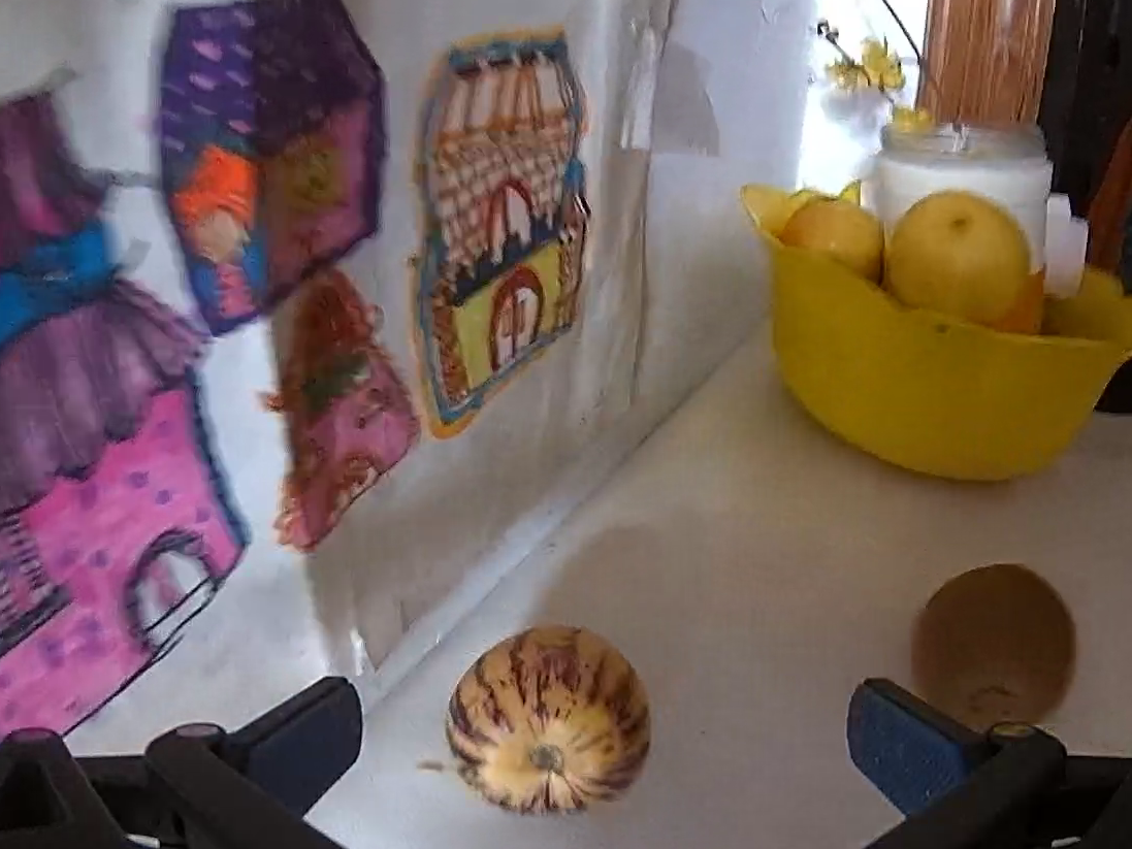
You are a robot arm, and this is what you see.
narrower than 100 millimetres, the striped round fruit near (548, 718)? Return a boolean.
true

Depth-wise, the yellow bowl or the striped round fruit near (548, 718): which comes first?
The striped round fruit.

